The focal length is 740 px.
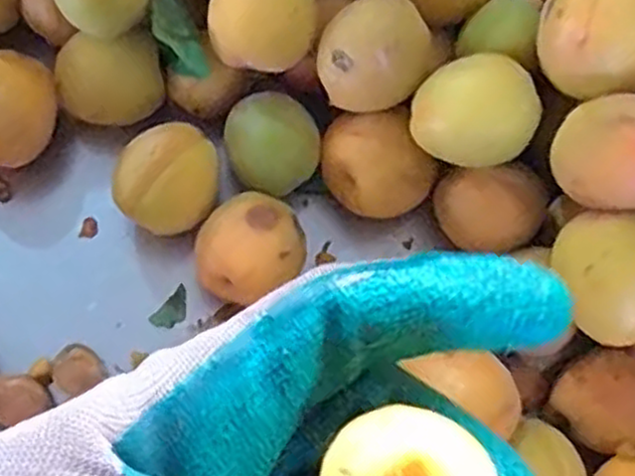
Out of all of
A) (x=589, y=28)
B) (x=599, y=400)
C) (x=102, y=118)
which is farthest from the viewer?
(x=102, y=118)

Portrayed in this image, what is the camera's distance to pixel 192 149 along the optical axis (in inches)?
10.63

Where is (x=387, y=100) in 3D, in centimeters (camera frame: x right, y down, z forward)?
(2.6, -5.1, 27.7)

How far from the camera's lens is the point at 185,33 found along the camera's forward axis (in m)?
0.279

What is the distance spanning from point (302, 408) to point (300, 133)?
0.460 ft

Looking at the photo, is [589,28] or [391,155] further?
[391,155]

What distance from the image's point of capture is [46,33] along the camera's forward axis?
29.0cm

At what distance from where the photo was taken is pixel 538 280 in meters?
0.166

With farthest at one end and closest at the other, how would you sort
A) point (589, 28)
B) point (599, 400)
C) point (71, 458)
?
point (599, 400)
point (589, 28)
point (71, 458)

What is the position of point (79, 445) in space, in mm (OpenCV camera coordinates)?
(-49, 43, 152)

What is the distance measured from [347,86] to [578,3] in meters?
0.081

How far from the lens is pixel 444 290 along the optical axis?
16.3cm

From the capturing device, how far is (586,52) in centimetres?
24.2

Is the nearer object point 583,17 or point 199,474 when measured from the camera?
point 199,474

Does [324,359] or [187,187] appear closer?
[324,359]

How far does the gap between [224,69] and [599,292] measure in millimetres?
158

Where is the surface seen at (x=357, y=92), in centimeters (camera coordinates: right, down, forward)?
(1.4, -5.3, 27.3)

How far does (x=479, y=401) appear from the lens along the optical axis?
0.257 m

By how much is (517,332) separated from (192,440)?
0.241ft

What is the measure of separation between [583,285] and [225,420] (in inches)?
5.43

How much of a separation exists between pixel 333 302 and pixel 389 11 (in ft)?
0.441

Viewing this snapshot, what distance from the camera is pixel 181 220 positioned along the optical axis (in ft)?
0.935

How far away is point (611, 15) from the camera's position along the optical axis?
0.782ft
